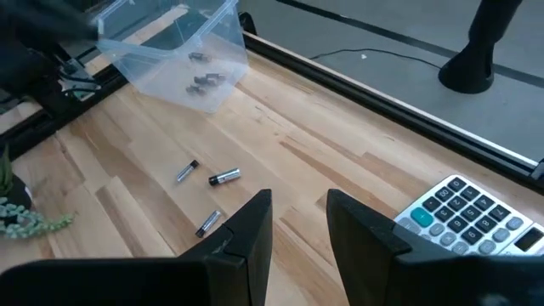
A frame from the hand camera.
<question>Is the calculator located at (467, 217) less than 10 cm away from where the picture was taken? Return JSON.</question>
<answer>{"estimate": false}</answer>
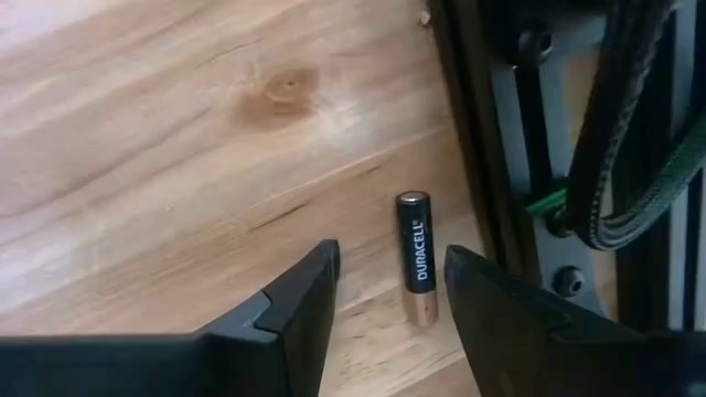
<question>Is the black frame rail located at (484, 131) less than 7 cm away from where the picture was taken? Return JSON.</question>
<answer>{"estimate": false}</answer>
